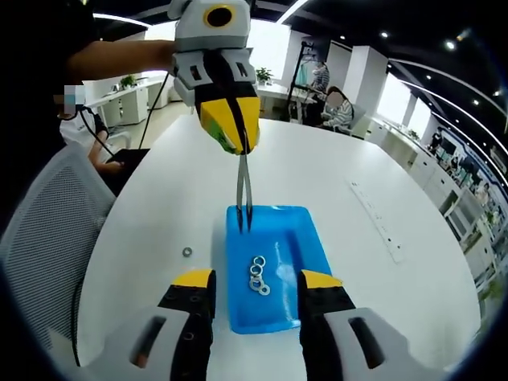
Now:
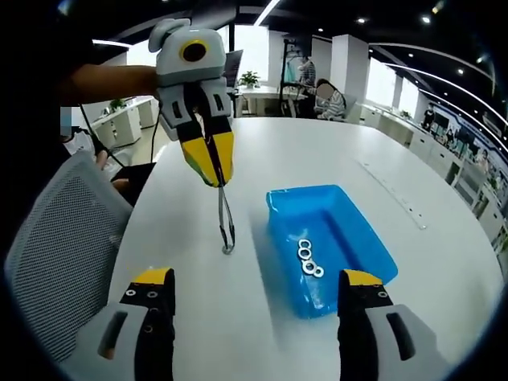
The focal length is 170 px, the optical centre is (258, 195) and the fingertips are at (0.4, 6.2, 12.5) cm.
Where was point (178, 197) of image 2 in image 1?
[162, 191]
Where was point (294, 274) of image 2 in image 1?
[238, 290]
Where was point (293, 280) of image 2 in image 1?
[235, 295]
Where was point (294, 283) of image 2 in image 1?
[236, 298]
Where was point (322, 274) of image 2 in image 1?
[268, 293]
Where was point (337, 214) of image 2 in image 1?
[301, 236]
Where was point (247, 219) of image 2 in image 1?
[211, 229]
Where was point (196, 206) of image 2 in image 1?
[179, 202]
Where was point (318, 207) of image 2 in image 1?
[283, 227]
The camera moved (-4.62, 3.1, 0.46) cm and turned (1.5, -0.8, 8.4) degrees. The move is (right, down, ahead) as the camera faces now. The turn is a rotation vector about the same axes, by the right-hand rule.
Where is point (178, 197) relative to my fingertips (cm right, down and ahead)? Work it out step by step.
In image 1: (162, 191)
Lens distortion: too large to triangulate
Depth: about 29.6 cm
Right of the camera: about -15.1 cm
Down from the camera: about 0.3 cm
Offset = (right, down, depth) - fingertips = (-15.1, 0.3, 29.6) - (0.4, 6.2, 12.5) = (-15.5, -5.9, 17.1) cm
If I closed now, would that point be between the fingertips? no
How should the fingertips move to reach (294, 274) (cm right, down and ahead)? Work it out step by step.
In image 1: (238, 290)
Lens distortion: too large to triangulate
Depth: about 15.7 cm
Right of the camera: about 3.7 cm
Down from the camera: about 8.0 cm
Offset = (right, down, depth) - fingertips = (3.7, 8.0, 15.7) - (0.4, 6.2, 12.5) = (3.3, 1.8, 3.2) cm
If I closed now, would that point be between the fingertips? no
